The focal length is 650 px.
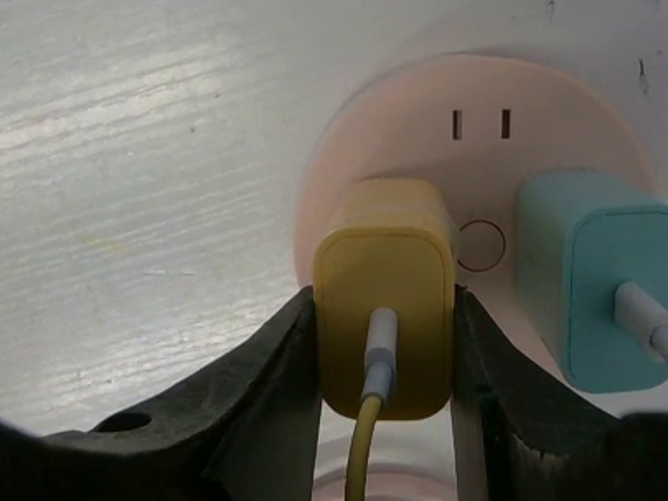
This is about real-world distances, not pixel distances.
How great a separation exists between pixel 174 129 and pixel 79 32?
3.6cm

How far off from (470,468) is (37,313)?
15.8cm

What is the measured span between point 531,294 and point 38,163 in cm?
14.6

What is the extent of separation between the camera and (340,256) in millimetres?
129

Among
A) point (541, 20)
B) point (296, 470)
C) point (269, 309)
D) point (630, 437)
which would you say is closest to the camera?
point (630, 437)

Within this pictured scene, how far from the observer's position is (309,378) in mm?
133

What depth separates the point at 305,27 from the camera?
0.184m

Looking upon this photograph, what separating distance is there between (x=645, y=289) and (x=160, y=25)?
0.478 ft

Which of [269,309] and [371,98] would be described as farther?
[269,309]

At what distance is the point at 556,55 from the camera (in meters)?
0.183

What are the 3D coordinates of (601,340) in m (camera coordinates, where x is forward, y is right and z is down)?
(0.137, 0.059, 0.020)

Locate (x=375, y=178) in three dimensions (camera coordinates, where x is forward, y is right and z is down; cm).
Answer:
(18.9, 1.2, -2.1)

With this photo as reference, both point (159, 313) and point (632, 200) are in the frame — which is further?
point (159, 313)

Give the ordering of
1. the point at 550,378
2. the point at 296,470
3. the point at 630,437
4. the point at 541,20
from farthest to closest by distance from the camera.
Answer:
the point at 541,20 > the point at 296,470 > the point at 550,378 > the point at 630,437

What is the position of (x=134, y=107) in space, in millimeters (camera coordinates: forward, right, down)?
(193, -57, -41)

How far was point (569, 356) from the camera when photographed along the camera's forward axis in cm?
13.9

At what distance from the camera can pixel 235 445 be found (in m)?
0.083

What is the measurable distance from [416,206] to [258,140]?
0.224ft

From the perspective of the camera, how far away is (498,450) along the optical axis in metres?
0.074

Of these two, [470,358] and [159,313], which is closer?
[470,358]

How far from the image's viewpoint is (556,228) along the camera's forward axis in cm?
13.9

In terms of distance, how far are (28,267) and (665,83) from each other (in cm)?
20.2

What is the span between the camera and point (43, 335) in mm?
215
